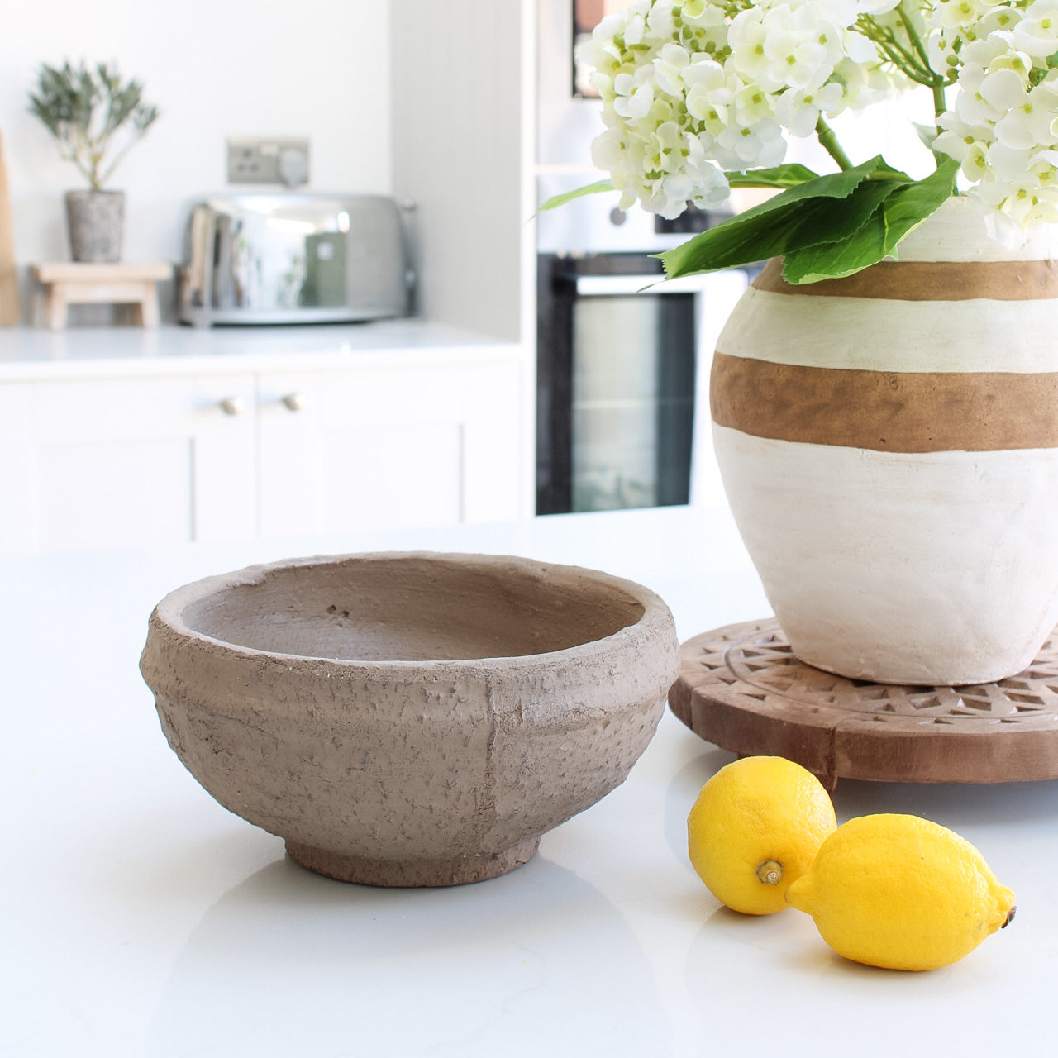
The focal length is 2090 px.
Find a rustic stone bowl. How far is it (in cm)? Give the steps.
Location: (411, 705)
Opposite edges: (157, 705), (664, 701)
Span in pixels = sqrt((664 - 157)^2 + (705 - 701)^2) = 507 px
Real span ≈ 25.4 cm
Distance from the camera = focal length * real span / span in pixels = 2090 * 25.4 / 507 = 104.7 cm
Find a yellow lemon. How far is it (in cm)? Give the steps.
Location: (900, 893)
Opposite edges: (797, 880), (1012, 907)
Span in pixels = sqrt((1012 - 797)^2 + (907 - 880)^2) = 217 px
Real span ≈ 10.6 cm
Distance from the camera = focal length * real span / span in pixels = 2090 * 10.6 / 217 = 102.1 cm
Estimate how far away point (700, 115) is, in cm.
111.8
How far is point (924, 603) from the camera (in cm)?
117.7
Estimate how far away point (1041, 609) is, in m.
1.19
